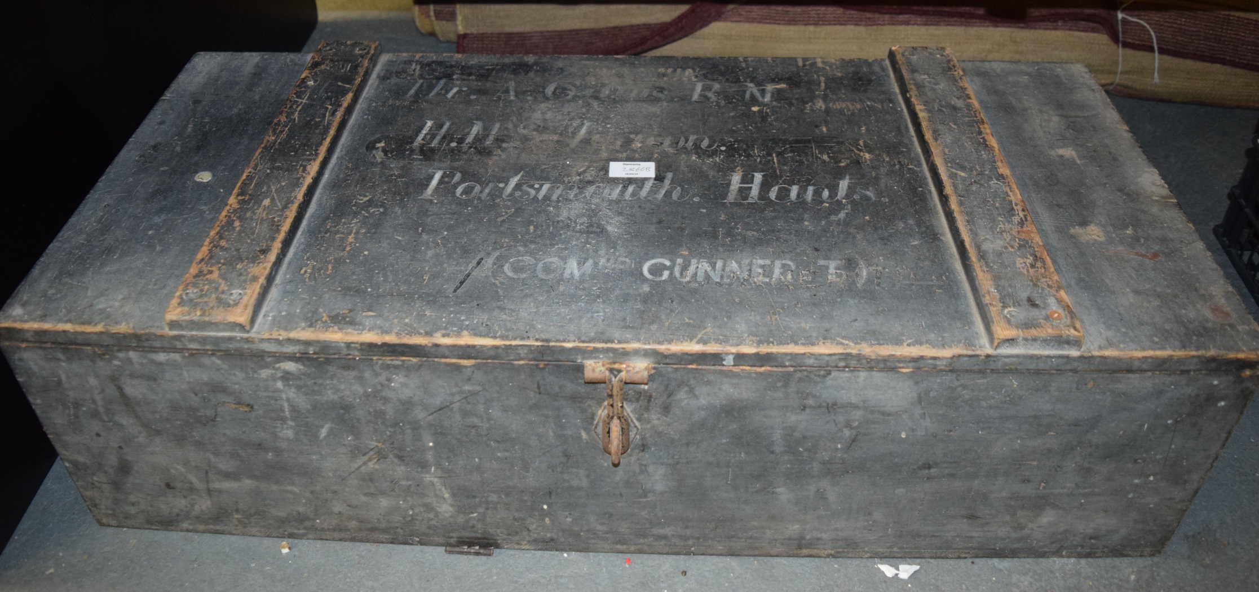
What's the depth to the rusty latch loop at x=616, y=404? In meters, please. Leave out the unit.
Answer: 0.893
Where along the depth axis is the point at x=1166, y=290, counting from the camera? In meters, please. Leave out the unit.
Answer: 0.902
Who's closer to the camera, the point at x=463, y=126 or the point at x=862, y=272?
Answer: point at x=862, y=272
Please tell me the depth of the point at x=83, y=87 as seen from the camera. In meters, please. Leave out the unit.
Answer: 1.202
